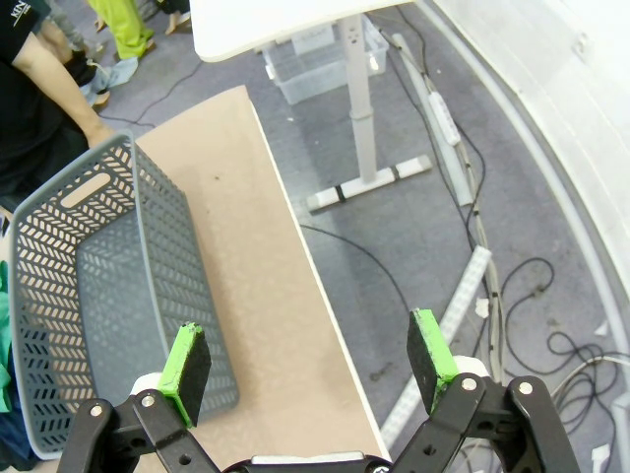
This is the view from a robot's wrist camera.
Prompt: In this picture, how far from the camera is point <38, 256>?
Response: 37.0 cm.

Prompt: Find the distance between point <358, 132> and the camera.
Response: I'd estimate 101.2 cm.

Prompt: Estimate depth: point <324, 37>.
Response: 160.6 cm.

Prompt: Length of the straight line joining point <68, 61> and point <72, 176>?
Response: Close to 196.7 cm.

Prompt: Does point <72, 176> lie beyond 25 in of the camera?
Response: no

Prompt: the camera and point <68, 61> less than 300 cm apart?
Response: yes

